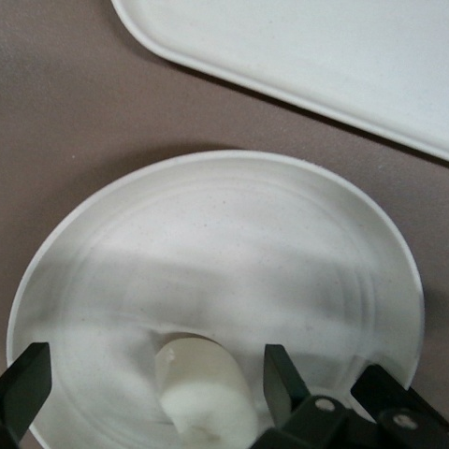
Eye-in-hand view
### How much approach distance remains between the fingertips and the plate @ (325, 243)? Roughly is fine.
0.02 m

### Tell me the horizontal and vertical moves to align the end effector with the tray @ (318, 55).
A) 0.07 m to the left, then 0.14 m up
B) 0.07 m to the right, then 0.14 m down
C) 0.07 m to the left, then 0.14 m down
D) 0.07 m to the right, then 0.14 m up
D

### Does the plate @ (325, 243) appear on the left or right relative to the tool tip?
A) right
B) left
A

### Depth of the tray @ (318, 55) from the viewer?
A) 0.25 m
B) 0.15 m
B

### in my own camera frame should I move up or down so I'm pointing straight at the plate @ (325, 243)
A) up
B) down
A

